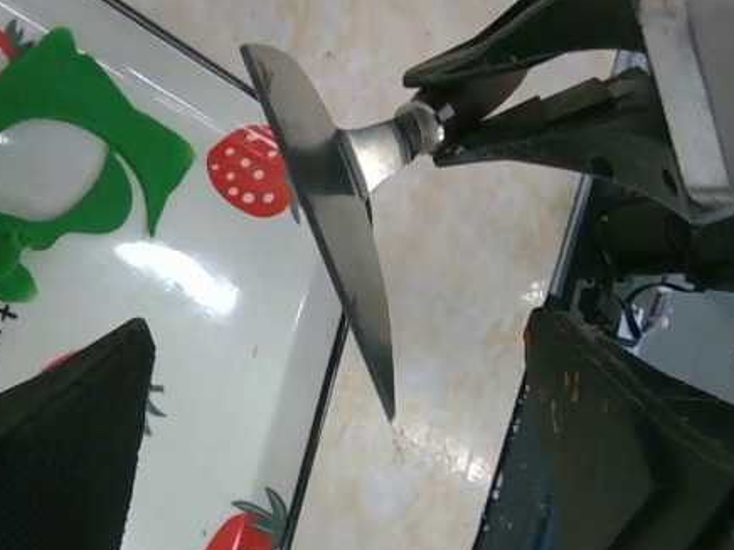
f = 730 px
Q: Estimate the distance between the camera and the spot at pixel (677, 330). [centimeters] Reply in plain English.
A: That's 67.1 cm.
Q: Estimate the distance between the camera and the spot at pixel (505, 397). [centimeters] Reply in plain English.
A: That's 49.8 cm.
Q: Estimate the distance between the camera and the spot at pixel (519, 61). [centimeters] Reply in plain English.
A: That's 21.2 cm.
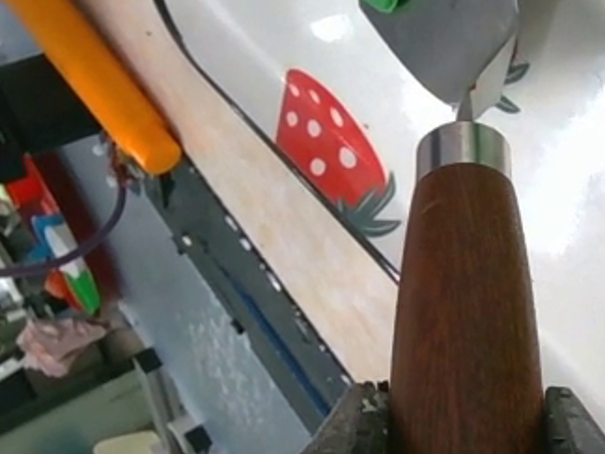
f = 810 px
Q: Estimate the distance between the camera and the spot at pixel (314, 327). [centimeters] Reply in plain English.
A: That's 46.5 cm.
Q: Estimate the distance between the camera and the spot at pixel (230, 232). [centimeters] Reply in plain English.
A: That's 52.4 cm.
Q: Estimate the distance between the camera and the spot at pixel (484, 30). [centimeters] Reply in plain English.
A: That's 19.3 cm.
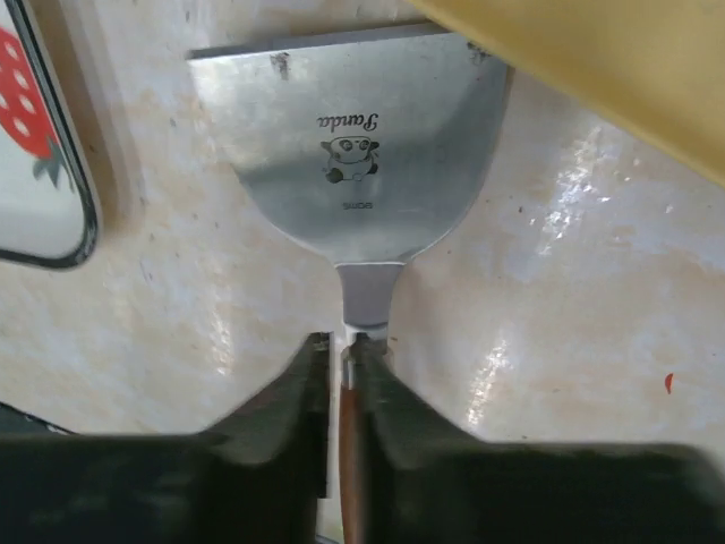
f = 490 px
Q: Estimate the distance between the camera and the spot at pixel (186, 139). [centimeters] Reply in plain English.
A: That's 17.8 cm.
Q: Estimate the distance between the camera and the spot at pixel (42, 226). [centimeters] Reply in plain English.
A: That's 22.3 cm.
Q: Estimate the distance between the camera and the spot at pixel (440, 458). [centimeters] Reply in plain English.
A: That's 3.3 cm.
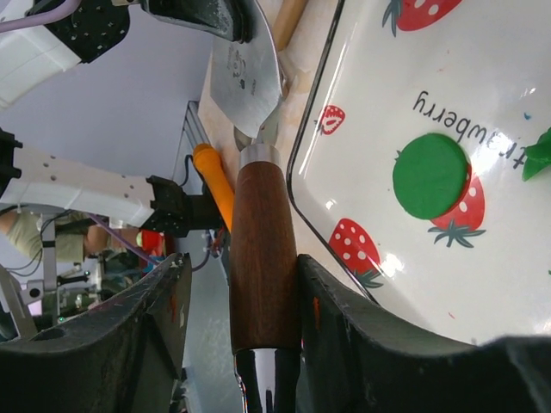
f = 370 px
Q: Estimate the distance between the camera and the spot at pixel (139, 144). [centimeters] Reply in plain English.
A: That's 86.4 cm.
Q: Estimate the distance between the camera and the spot at pixel (89, 135). [centimeters] Reply in plain English.
A: That's 79.3 cm.
Q: Estimate the distance between the camera and the spot at pixel (439, 83). [centimeters] Reply in plain English.
A: That's 28.4 cm.
